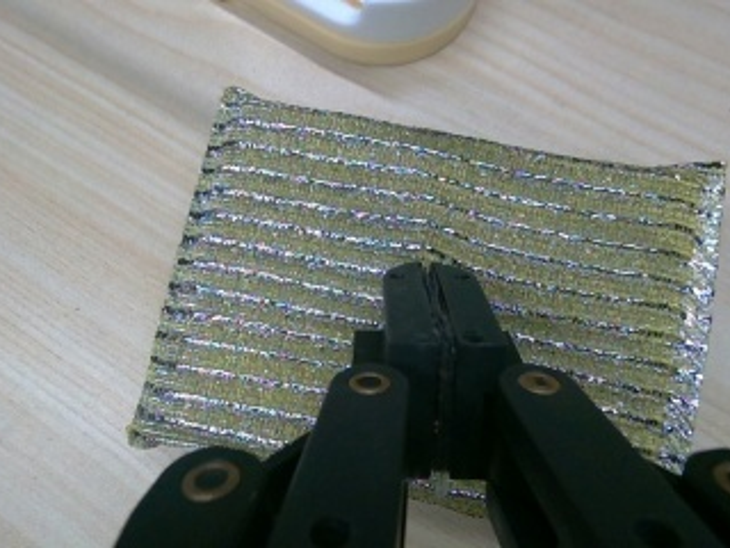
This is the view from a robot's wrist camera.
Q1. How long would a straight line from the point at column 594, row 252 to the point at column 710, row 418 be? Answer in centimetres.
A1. approx 5.8 cm

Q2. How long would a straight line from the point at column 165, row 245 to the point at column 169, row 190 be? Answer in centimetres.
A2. approx 1.8 cm

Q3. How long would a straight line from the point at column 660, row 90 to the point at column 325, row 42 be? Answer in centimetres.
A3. approx 11.1 cm

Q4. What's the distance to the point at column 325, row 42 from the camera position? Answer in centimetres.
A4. 16.3 cm, roughly.

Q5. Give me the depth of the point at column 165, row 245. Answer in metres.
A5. The camera is 0.155 m from the point at column 165, row 245.

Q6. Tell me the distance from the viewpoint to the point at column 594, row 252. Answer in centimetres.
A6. Maybe 12.9 cm.

